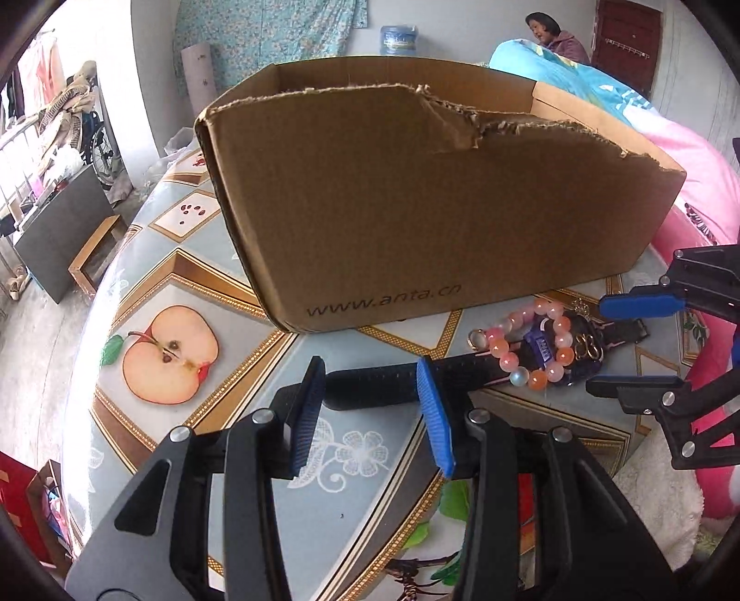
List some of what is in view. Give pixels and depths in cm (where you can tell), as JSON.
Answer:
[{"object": "pink quilt", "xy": [703, 185]}, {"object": "patterned tablecloth", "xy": [185, 278], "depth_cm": 16.8}, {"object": "perforated black strap", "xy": [370, 384], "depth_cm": 12.4}, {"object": "cardboard box", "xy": [416, 208], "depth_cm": 9.5}]

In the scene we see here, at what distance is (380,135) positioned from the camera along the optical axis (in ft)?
0.233

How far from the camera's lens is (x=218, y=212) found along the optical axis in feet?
0.709

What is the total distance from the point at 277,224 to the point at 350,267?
0.035 metres

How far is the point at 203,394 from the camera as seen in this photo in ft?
0.396

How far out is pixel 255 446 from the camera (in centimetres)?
6.3

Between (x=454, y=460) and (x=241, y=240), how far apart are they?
9.8 cm

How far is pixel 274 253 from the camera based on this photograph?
98 millimetres

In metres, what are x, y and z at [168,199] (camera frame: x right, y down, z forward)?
(-0.220, -0.103, 0.236)

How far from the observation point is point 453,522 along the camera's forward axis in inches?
3.49

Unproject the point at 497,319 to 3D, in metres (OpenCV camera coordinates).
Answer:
(0.074, 0.014, 0.155)

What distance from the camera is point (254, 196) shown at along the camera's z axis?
0.079 meters

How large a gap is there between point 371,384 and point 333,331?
1.52 inches

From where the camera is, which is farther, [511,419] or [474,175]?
[511,419]

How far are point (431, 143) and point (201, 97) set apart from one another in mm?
2046

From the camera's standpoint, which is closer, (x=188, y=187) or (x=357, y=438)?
(x=357, y=438)

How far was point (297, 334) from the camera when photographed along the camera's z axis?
0.482 feet

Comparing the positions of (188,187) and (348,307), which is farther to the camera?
(188,187)
